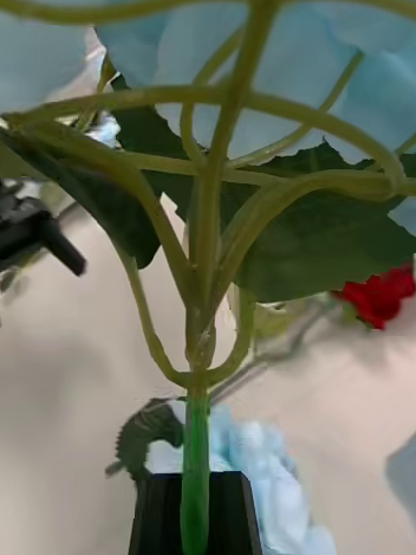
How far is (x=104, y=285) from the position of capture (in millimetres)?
575

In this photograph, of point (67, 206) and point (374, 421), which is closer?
point (374, 421)

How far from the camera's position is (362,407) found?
1.148 ft

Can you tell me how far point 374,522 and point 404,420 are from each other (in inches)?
2.74

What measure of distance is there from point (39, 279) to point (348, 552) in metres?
0.508

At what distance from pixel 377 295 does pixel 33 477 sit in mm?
355

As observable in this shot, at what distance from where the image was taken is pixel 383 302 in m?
0.356

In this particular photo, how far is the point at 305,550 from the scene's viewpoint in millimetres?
306

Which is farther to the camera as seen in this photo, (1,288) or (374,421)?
(1,288)

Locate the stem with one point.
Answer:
(195, 491)

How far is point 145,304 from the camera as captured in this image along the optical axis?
1.645 feet

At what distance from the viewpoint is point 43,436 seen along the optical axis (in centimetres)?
47.1

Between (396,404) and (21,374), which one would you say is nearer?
(396,404)

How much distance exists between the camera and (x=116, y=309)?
1.767 feet

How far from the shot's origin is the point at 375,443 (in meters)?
0.331

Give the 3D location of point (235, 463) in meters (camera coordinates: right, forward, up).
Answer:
(0.017, 0.292, -0.114)

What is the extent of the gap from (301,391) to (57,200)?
1.631 feet

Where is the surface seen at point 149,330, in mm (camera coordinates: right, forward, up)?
(-60, 475, -54)
